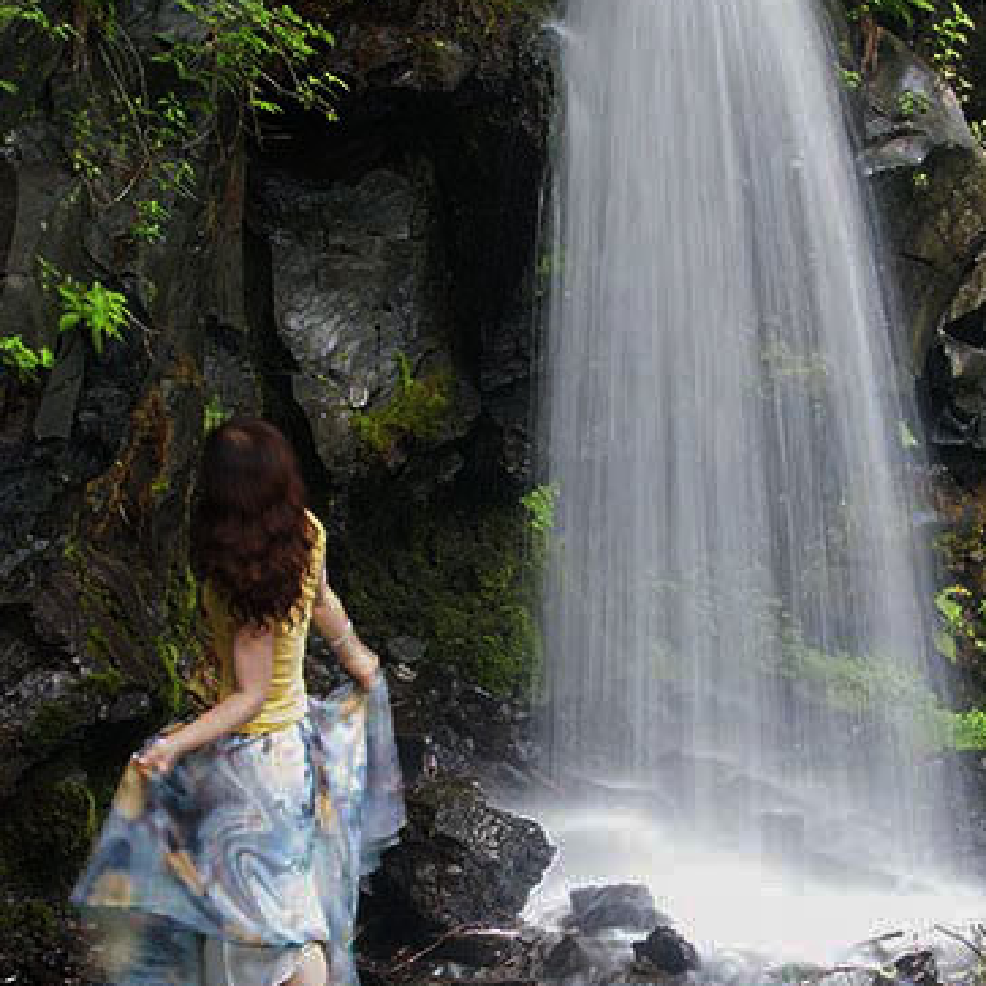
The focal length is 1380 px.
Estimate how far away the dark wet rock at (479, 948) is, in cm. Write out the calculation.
Opposite edges: (436, 947), (534, 947)
Actual size ≈ 40.5 cm
Size in the image = 534 − 436 = 98 px
Depth = focal length × actual size ÷ size in the image = 1380 × 40.5 ÷ 98 = 570.3 cm
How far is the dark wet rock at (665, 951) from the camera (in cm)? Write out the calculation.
Opposite edges: (632, 954), (698, 954)
Actual size ≈ 27.3 cm
Size in the image = 698 − 632 = 66 px
Depth = focal length × actual size ÷ size in the image = 1380 × 27.3 ÷ 66 = 570.8 cm
